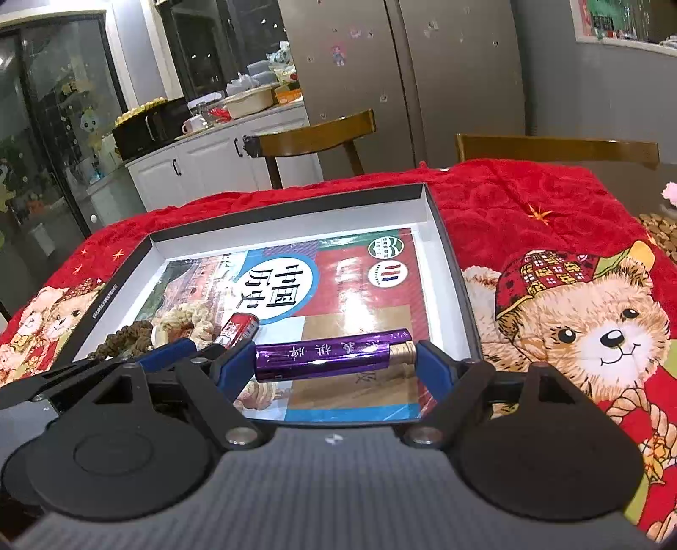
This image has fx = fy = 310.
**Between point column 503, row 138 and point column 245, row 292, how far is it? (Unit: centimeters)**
50.4 centimeters

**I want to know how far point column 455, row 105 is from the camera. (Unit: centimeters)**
107.3 centimeters

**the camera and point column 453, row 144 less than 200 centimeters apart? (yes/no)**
Yes

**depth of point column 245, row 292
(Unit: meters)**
0.263 meters

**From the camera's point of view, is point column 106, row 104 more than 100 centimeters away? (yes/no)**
Yes

